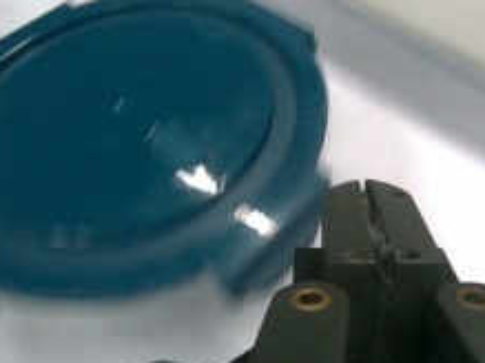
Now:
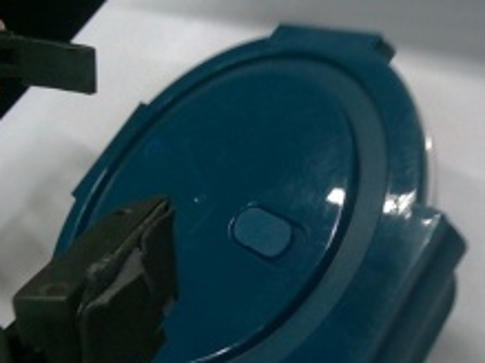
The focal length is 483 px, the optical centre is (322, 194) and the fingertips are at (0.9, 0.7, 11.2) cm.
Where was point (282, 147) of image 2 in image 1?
[209, 91]
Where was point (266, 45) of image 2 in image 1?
[213, 3]
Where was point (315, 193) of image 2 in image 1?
[229, 135]
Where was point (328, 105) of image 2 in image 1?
[258, 72]
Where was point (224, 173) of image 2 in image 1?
[150, 94]
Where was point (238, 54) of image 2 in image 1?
out of view
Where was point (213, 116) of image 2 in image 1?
[150, 43]
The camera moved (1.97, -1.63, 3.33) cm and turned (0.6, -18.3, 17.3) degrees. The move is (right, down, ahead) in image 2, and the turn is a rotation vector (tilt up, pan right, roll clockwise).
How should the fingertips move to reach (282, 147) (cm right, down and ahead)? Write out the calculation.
Match in image 1: (209, 91)
Lens distortion: small
With the camera's turn undone = (209, 91) rotated by (-0.6, 18.3, -17.3) degrees = (339, 114)
Disparity in x = 339 − 282 = 57 px
Pixels from centre = 339 − 322 = 17 px
Depth = (focal length × move right − pixels from centre × move ahead) ÷ disparity = (483 × 1.97 − 17 × 3.33) ÷ 57 = (951.51 − 56.61) ÷ 57 = 894.9 ÷ 57 = 15.7 cm
Right of the camera = (x − centre x) × depth ÷ focal length = (282 − 322) × 15.7 ÷ 483 = -1.3 cm
Down from the camera = (y − centre y) × depth ÷ focal length = (147 − 194) × 15.7 ÷ 483 = -1.5 cm
Offset = (right, down, depth) − fingertips = (-1.3, -1.5, 15.7) − (0.9, 0.7, 11.2) = (-2.2, -2.2, 4.5) cm
Between the fingers? no
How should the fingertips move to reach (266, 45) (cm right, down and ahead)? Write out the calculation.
Match in image 1: (213, 3)
Lens distortion: small
With the camera's turn undone = (213, 3) rotated by (-0.6, 18.3, -17.3) degrees = (318, 32)
Disparity in x = 318 − 266 = 52 px
Pixels from centre = 318 − 322 = -4 px
Depth = (focal length × move right − pixels from centre × move ahead) ÷ disparity = (483 × 1.97 − (-4) × 3.33) ÷ 52 = (951.51 − (-13.32)) ÷ 52 = 964.83 ÷ 52 = 18.6 cm
Right of the camera = (x − centre x) × depth ÷ focal length = (266 − 322) × 18.6 ÷ 483 = -2.2 cm
Down from the camera = (y − centre y) × depth ÷ focal length = (45 − 194) × 18.6 ÷ 483 = -5.7 cm
Offset = (right, down, depth) − fingertips = (-2.2, -5.7, 18.6) − (0.9, 0.7, 11.2) = (-3.1, -6.4, 7.4) cm
Between the fingers? no
